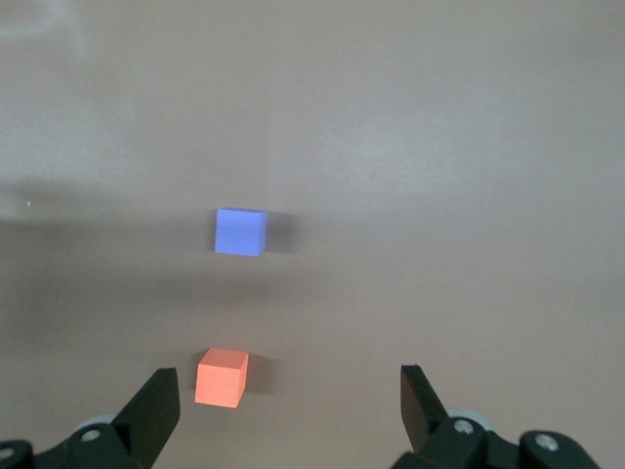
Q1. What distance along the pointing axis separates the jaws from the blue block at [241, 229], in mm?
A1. 357 mm

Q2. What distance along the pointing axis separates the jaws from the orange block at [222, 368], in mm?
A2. 364 mm

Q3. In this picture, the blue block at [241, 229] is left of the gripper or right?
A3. left

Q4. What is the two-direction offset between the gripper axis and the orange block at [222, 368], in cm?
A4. left by 12.0 cm and down by 17.5 cm

